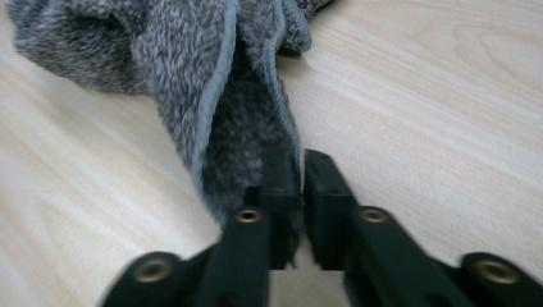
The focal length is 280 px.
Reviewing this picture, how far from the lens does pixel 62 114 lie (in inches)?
5.84

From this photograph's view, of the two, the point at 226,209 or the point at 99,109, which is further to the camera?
the point at 99,109

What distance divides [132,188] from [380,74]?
0.437 feet

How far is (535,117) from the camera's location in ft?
0.410

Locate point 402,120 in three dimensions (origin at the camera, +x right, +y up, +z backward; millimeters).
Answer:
(62, 16, -130)

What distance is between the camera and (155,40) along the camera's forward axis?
0.103 meters

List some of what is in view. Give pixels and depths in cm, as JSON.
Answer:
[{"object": "towel", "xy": [186, 44], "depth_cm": 9.8}]

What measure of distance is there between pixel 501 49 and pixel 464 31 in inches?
0.78

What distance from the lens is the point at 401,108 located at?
0.132m

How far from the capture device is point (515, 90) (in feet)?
0.431

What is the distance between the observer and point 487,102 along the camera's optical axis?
0.426 feet

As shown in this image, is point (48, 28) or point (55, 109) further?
point (55, 109)

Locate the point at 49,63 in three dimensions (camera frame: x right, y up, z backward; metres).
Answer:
(-0.097, 0.040, -0.121)

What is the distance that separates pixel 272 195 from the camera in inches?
2.94

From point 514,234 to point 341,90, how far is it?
92 mm

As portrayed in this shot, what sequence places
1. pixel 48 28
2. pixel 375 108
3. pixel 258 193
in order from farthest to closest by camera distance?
pixel 375 108 > pixel 48 28 > pixel 258 193

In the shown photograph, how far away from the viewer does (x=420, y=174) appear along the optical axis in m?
0.119

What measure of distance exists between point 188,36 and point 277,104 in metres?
0.040
